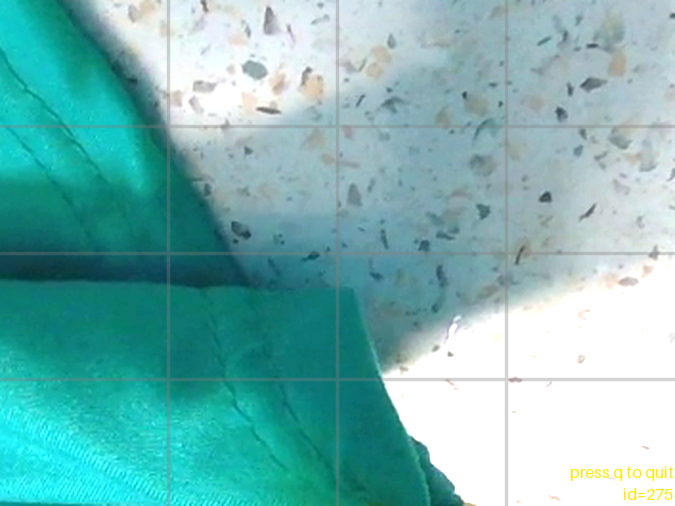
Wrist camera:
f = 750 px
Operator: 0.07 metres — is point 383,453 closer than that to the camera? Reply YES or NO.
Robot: NO
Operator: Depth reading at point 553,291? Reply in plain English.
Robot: Along the camera's viewing axis, point 553,291 is 0.107 metres out.
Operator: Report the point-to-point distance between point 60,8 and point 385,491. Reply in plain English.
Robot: The 3D distance between point 60,8 and point 385,491 comes to 0.079 metres.
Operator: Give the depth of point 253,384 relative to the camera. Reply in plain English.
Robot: In this image, the depth of point 253,384 is roughly 0.113 metres.
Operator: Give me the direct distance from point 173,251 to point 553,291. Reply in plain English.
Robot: Point 553,291 lies at a distance from point 173,251 of about 0.057 metres.
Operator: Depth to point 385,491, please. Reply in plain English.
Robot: The photo places point 385,491 at a depth of 0.091 metres.
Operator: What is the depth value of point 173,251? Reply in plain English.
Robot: Point 173,251 sits 0.117 metres from the camera.
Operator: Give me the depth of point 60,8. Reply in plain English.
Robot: The distance from the camera to point 60,8 is 0.109 metres.
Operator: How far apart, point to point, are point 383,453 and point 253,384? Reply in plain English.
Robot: Point 253,384 lies at a distance from point 383,453 of about 0.025 metres.
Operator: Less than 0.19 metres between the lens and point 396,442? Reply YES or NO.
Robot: YES
